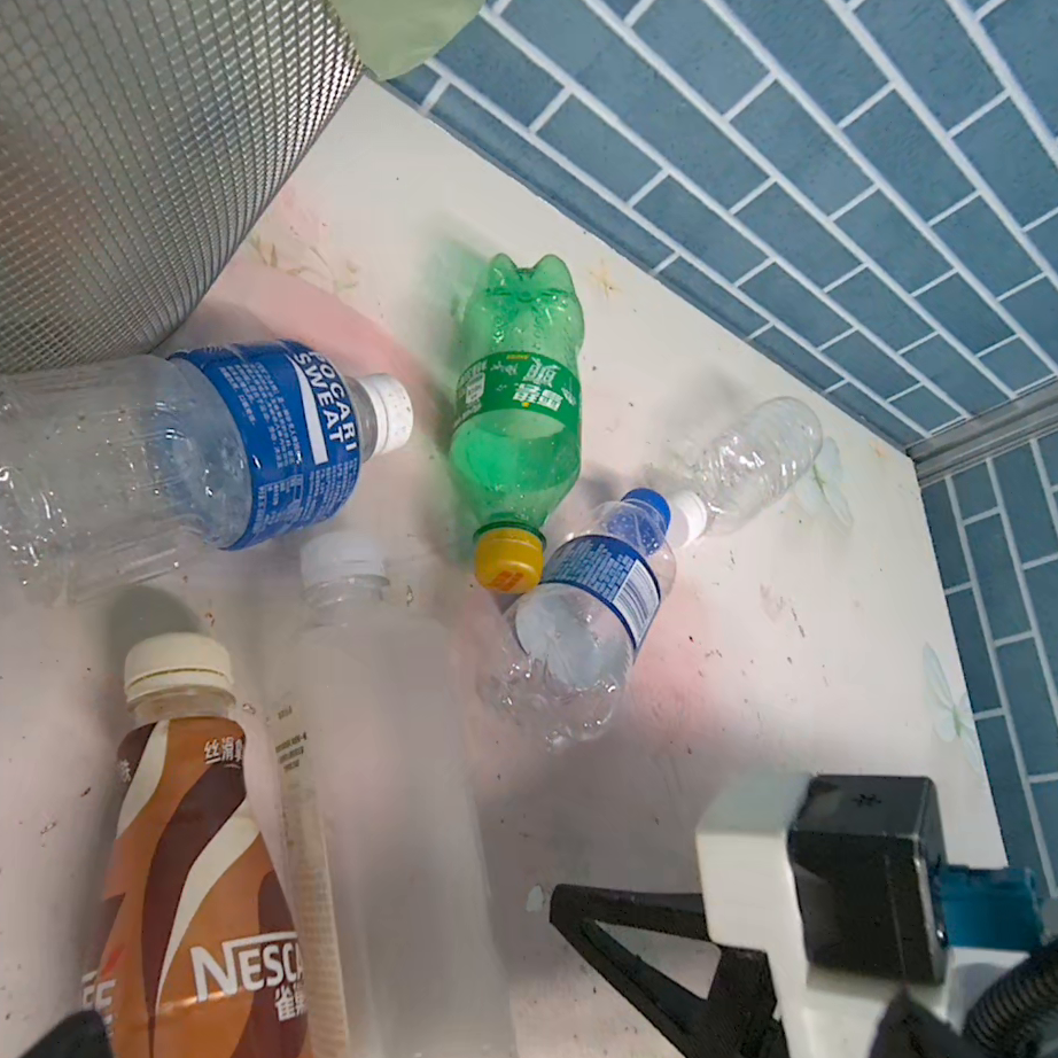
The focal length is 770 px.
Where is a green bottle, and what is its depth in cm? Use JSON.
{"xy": [521, 331], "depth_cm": 36.8}
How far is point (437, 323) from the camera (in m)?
0.410
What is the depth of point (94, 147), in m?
0.171
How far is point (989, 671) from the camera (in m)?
0.774
